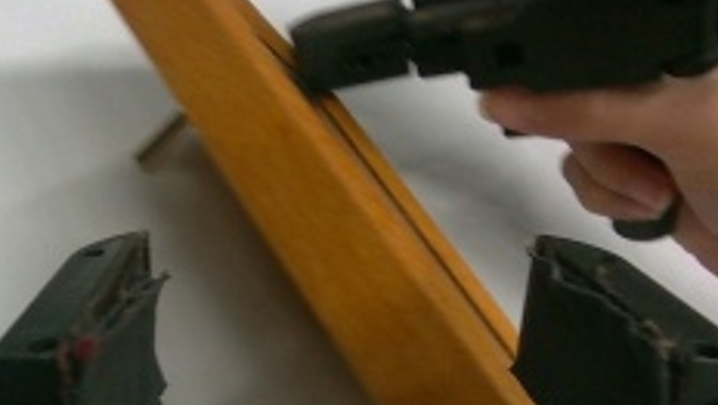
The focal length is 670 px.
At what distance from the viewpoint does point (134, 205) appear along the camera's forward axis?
0.209m

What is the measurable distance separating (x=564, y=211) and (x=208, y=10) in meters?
0.219

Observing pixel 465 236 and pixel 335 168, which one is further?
pixel 465 236

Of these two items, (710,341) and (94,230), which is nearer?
(710,341)

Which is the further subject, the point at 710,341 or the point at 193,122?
the point at 193,122

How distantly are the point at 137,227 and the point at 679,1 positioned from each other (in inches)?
6.36

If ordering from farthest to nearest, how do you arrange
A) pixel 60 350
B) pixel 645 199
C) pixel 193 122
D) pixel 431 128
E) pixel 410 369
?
pixel 431 128 > pixel 645 199 > pixel 193 122 > pixel 410 369 > pixel 60 350

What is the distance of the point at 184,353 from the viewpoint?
184 millimetres

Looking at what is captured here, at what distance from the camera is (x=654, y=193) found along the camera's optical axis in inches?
9.26

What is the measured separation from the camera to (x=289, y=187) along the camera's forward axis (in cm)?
14.5

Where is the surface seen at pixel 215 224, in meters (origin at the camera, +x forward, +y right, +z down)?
(0.220, -0.048, 0.007)

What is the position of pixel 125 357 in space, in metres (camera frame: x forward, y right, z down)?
(0.081, -0.030, 0.020)

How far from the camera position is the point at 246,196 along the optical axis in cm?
14.7

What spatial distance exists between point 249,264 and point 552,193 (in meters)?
0.172

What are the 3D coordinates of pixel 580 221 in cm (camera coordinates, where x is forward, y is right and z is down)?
(32.8, 10.2, 1.0)

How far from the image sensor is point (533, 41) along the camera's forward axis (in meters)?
0.202

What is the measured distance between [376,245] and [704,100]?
0.117m

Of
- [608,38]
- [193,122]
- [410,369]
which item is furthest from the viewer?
[608,38]

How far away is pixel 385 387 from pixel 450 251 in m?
0.107

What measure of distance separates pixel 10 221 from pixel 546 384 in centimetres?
15.4

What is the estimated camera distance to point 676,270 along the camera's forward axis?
34.0 centimetres

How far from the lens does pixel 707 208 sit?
224 millimetres

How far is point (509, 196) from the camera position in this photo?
31.3 cm
